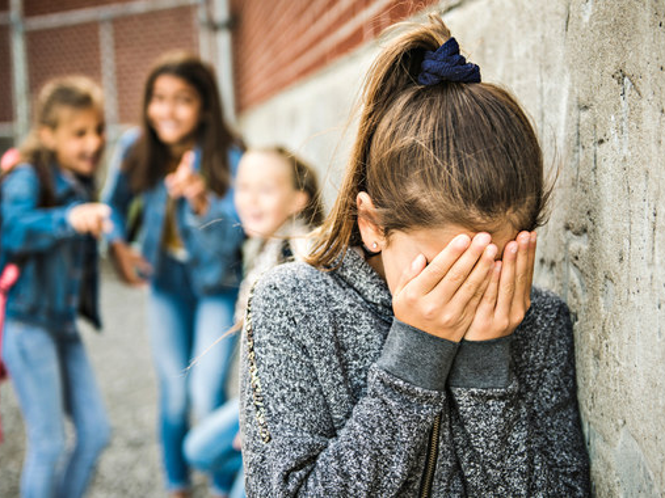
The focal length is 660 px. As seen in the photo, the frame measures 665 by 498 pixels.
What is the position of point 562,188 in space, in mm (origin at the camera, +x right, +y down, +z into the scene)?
(533, -142, 1543)

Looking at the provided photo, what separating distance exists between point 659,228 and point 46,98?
2665 mm

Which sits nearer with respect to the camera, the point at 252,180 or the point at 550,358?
the point at 550,358

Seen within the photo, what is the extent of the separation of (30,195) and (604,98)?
226 centimetres

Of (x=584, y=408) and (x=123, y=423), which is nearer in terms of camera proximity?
(x=584, y=408)

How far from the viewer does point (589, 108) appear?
1.37 meters

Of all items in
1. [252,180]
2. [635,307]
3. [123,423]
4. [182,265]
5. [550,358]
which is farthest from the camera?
[123,423]

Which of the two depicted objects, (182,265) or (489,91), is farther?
(182,265)

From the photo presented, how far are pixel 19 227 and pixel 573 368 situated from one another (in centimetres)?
215

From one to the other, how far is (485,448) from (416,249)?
1.34 feet

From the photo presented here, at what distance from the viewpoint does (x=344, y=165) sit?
4.95 ft

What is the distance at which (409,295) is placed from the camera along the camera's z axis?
3.93 ft

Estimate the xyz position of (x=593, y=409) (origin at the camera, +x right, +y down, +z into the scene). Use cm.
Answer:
(55, 34, 140)

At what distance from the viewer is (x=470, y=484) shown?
1.31 metres

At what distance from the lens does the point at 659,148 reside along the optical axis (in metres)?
1.12

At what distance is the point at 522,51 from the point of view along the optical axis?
1.65 meters

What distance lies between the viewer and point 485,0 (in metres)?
1.84

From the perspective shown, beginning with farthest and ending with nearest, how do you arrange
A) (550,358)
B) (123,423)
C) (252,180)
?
(123,423) > (252,180) > (550,358)

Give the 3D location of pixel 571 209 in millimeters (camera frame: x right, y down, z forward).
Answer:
(537, -90, 1496)

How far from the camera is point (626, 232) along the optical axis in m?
1.25

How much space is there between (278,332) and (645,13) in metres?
0.87

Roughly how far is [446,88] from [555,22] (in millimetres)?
407

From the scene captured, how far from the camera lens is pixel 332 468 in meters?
1.20
